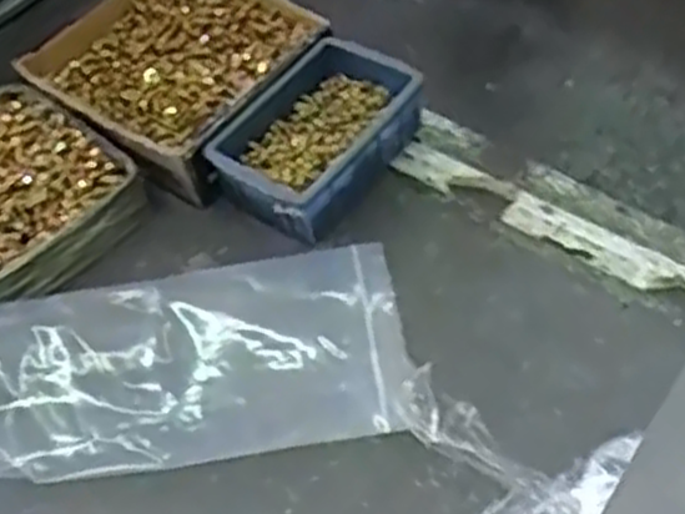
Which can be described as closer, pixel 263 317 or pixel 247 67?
pixel 263 317

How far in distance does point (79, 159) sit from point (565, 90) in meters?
0.375

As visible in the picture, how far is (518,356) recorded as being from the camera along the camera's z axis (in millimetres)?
612

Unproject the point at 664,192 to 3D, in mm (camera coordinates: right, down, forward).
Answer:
(224, -45, 680)

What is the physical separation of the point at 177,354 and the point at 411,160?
23.1 cm

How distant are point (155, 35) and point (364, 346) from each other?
37.6 centimetres

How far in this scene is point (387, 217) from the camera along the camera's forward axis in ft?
2.276

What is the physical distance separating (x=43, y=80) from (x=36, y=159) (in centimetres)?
9.1

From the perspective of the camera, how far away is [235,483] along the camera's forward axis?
1.862 ft

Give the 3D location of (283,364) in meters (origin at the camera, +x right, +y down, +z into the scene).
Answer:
(-0.036, 0.067, 0.600)

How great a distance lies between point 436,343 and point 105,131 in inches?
11.73

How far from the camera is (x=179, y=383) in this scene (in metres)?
0.605

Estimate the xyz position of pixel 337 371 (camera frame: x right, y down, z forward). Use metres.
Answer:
(-0.003, 0.070, 0.591)

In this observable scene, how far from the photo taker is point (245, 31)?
0.804 m

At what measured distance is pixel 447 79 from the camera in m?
0.808

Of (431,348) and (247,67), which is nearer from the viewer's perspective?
(431,348)

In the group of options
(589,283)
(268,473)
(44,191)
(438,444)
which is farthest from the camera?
(44,191)

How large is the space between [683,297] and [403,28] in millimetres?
359

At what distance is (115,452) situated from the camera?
0.578m

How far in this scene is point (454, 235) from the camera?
67.5cm

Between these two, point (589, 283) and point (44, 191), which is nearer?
point (589, 283)

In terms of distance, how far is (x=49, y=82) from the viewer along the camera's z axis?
2.560 feet

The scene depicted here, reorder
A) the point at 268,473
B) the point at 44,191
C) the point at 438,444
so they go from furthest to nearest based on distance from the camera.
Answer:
the point at 44,191 → the point at 268,473 → the point at 438,444
